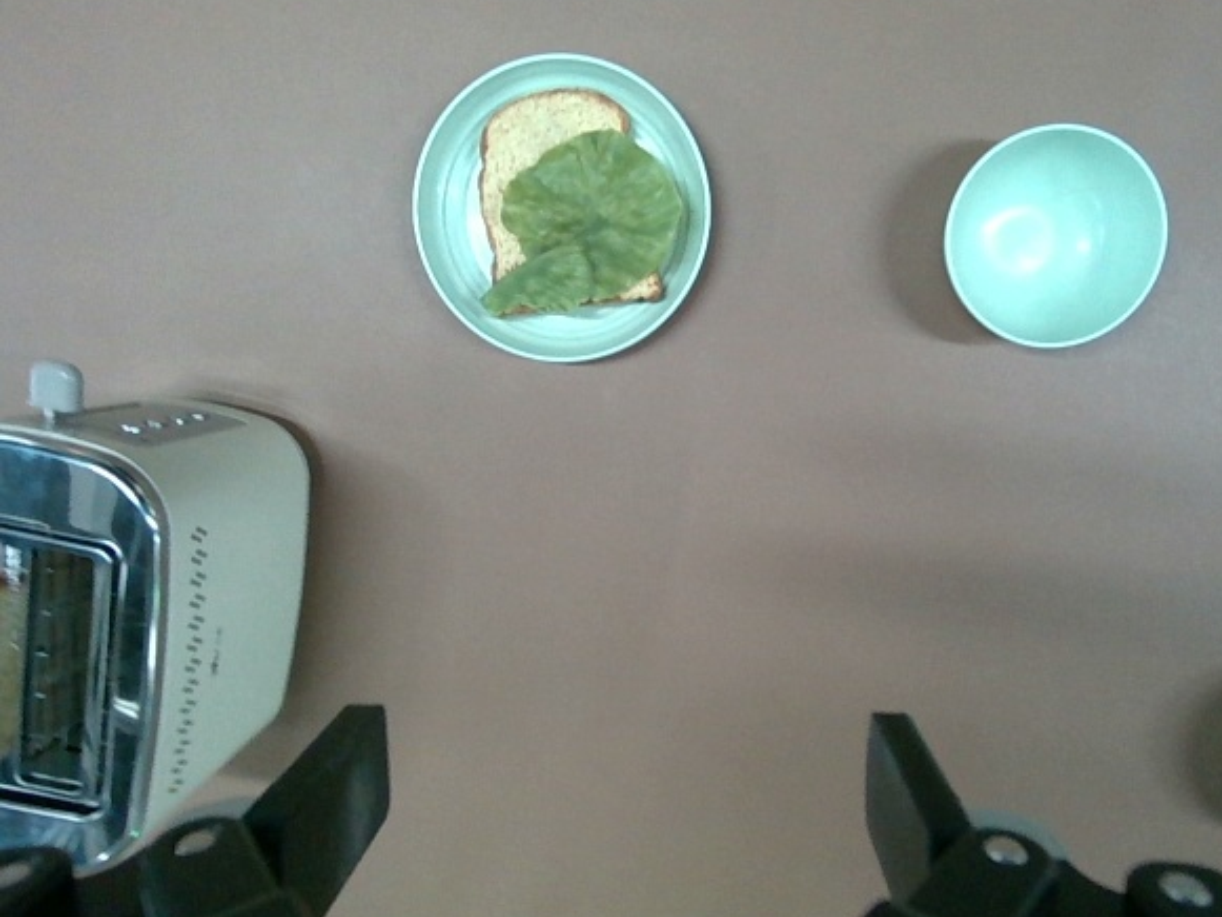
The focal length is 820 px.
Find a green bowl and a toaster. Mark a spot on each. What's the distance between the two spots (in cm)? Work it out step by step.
Green bowl: pixel (1058, 217), depth: about 53.6 cm
Toaster: pixel (156, 514), depth: about 42.8 cm
Offset in the image plane: about 56.0 cm
Depth offset = 53.6 - 42.8 = 10.8 cm
Straight-line distance = sqrt(offset in the image plane^2 + depth offset^2) = sqrt(56.0^2 + 10.8^2) = 57.0 cm
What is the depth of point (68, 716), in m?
0.470
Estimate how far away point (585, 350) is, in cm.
55.9
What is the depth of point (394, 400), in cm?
58.8
